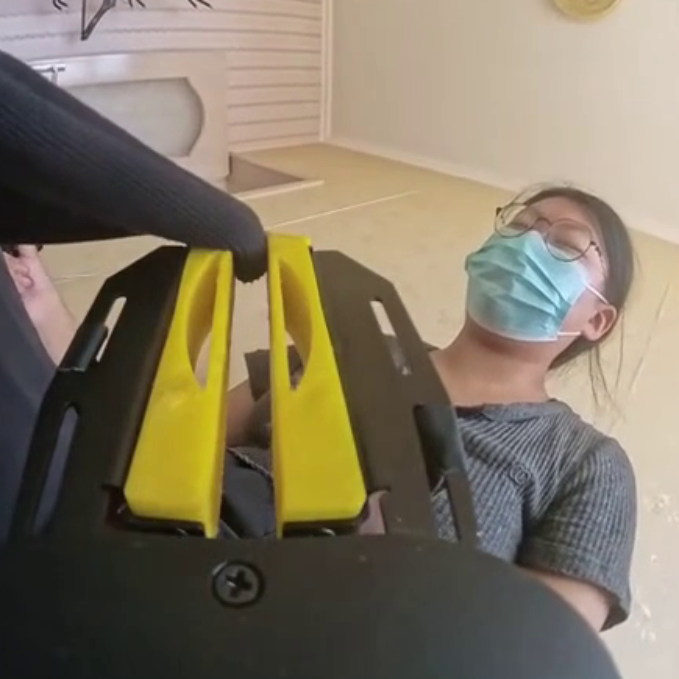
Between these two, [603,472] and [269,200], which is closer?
[603,472]

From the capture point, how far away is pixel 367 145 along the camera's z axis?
10.714 feet

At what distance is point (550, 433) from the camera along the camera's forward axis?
0.475 metres

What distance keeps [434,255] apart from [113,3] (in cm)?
222.0

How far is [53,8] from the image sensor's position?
1.583 m

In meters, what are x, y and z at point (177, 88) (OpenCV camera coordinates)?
(-1.020, -1.601, 2.387)

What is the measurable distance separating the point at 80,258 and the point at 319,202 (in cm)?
120.5

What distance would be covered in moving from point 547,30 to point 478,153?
2.924 feet

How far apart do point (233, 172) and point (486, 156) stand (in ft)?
5.714

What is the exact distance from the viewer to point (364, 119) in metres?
3.174

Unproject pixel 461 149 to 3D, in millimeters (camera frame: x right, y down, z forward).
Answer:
(845, -1209, 2708)

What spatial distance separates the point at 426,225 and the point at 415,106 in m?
1.378

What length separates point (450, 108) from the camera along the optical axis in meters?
2.635

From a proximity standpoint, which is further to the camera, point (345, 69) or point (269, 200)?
point (345, 69)

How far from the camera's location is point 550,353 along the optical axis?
562 millimetres

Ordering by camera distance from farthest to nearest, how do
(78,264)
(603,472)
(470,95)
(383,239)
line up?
(470,95), (383,239), (78,264), (603,472)

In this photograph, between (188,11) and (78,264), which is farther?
(188,11)

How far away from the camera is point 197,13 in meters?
2.202

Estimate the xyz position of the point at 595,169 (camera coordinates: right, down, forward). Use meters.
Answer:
(1.461, -0.848, 2.144)

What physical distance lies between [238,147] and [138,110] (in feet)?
2.775

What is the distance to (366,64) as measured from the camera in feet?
9.645

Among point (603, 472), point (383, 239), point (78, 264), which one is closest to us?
point (603, 472)

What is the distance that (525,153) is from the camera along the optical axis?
7.891ft
